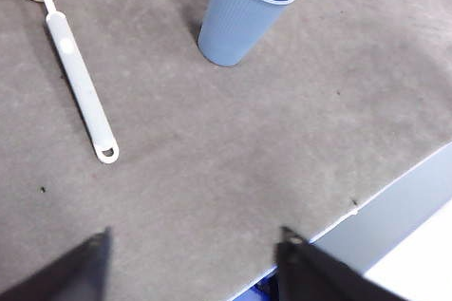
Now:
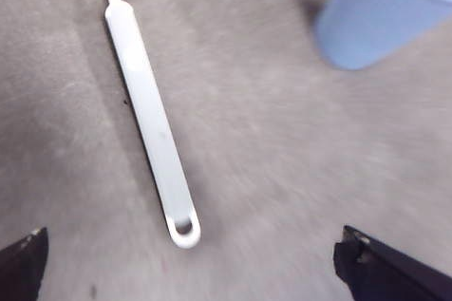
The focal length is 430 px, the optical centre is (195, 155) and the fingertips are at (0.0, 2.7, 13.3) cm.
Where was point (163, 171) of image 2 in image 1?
[91, 116]
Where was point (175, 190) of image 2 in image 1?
[100, 128]
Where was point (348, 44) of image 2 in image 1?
[219, 44]
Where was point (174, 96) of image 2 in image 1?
[97, 75]
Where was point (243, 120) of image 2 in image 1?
[149, 92]
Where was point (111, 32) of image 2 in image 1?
[50, 31]
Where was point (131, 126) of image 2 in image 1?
[67, 92]
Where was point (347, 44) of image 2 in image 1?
[218, 44]
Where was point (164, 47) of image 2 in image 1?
[89, 46]
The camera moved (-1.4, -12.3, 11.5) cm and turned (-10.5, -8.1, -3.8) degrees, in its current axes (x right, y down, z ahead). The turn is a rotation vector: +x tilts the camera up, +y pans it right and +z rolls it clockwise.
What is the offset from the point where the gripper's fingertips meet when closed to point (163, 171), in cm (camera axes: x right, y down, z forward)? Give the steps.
Match in image 1: (91, 116)
Lens distortion: small
Corrected for the turn = (91, 116) rotated by (10.5, 8.1, 3.8) degrees = (157, 31)
Shift in y = 31 - 171 = -140 px
Pixels from centre = 31 - 155 = -124 px
Depth = (focal length * move down - pixels from centre * move ahead) / shift = (430 * (-12.3) - (-124) * 11.5) / (-140) = (-5289 - (-1426)) / (-140) = -3863 / (-140) = 27.6 cm
Right of the camera = (x - centre x) * depth / focal length = (163 - 195) * 27.6 / 430 = -2.1 cm
Down from the camera = (y - centre y) * depth / focal length = (171 - 155) * 27.6 / 430 = 1.0 cm
From the fingertips = (right, down, depth) - fingertips = (-2.1, 1.0, 27.6) - (0.0, 2.7, 13.3) = (-2.1, -1.7, 14.3) cm
Between the fingers? no
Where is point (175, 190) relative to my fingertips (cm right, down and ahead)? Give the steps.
Match in image 1: (100, 128)
Lens distortion: small
Corrected for the turn = (100, 128) rotated by (10.5, 8.1, 3.8) degrees = (165, 44)
Shift in y = 44 - 190 = -146 px
Pixels from centre = 44 - 155 = -111 px
Depth = (focal length * move down - pixels from centre * move ahead) / shift = (430 * (-12.3) - (-111) * 11.5) / (-146) = (-5289 - (-1276.5)) / (-146) = -4012.5 / (-146) = 27.5 cm
Right of the camera = (x - centre x) * depth / focal length = (175 - 195) * 27.5 / 430 = -1.3 cm
Down from the camera = (y - centre y) * depth / focal length = (190 - 155) * 27.5 / 430 = 2.2 cm
From the fingertips = (right, down, depth) - fingertips = (-1.3, 2.2, 27.5) - (0.0, 2.7, 13.3) = (-1.3, -0.5, 14.2) cm
Between the fingers? no
